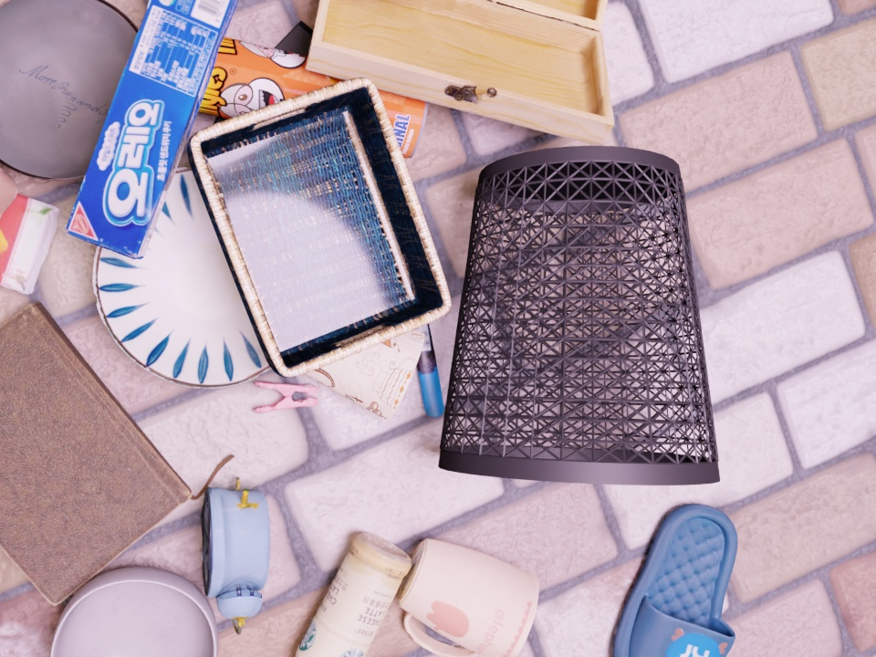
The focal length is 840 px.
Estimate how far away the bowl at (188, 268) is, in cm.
69.3
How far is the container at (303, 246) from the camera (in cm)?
63.3
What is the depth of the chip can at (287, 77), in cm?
69.1
